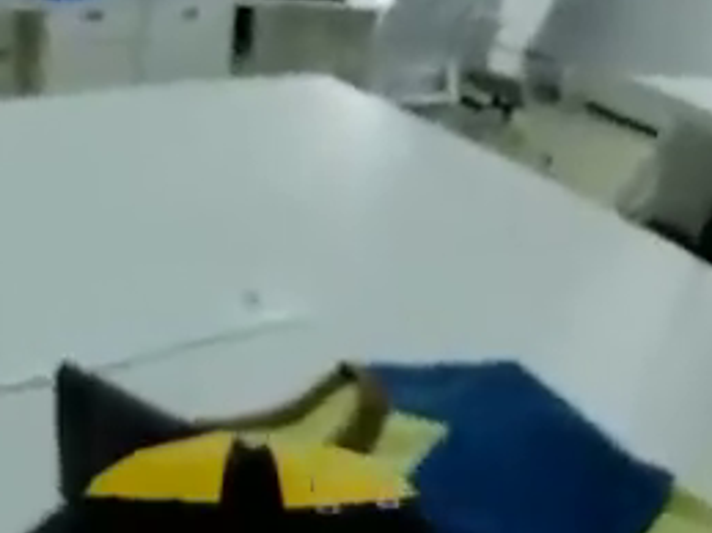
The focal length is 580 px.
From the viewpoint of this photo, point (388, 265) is 19.6 inches away.
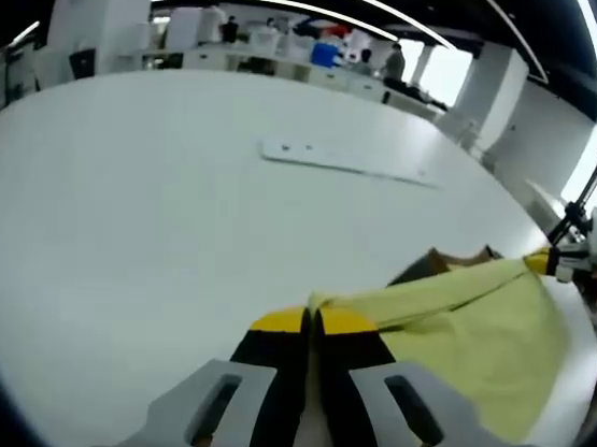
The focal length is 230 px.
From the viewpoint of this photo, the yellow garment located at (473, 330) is 4.9 inches away.
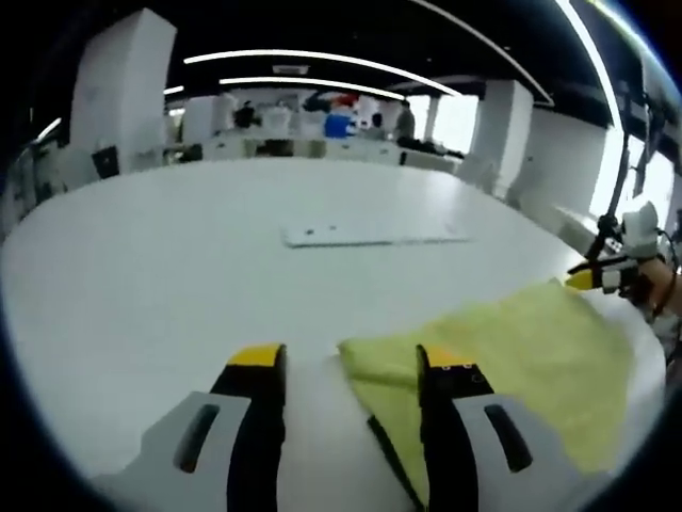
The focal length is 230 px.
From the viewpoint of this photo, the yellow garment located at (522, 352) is 5.3 inches away.
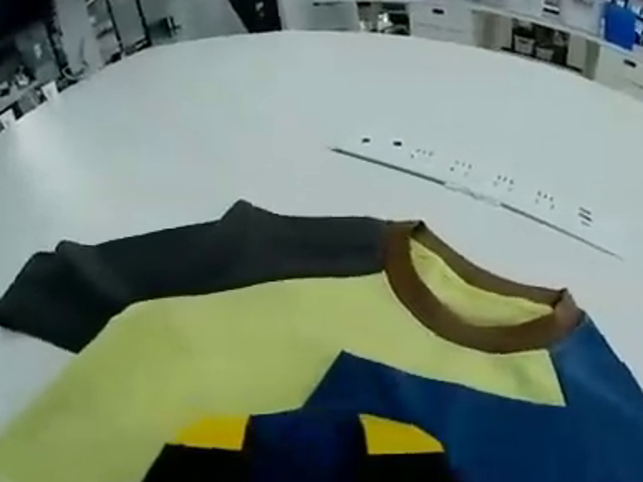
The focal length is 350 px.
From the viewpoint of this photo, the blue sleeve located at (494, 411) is 5.8 inches away.
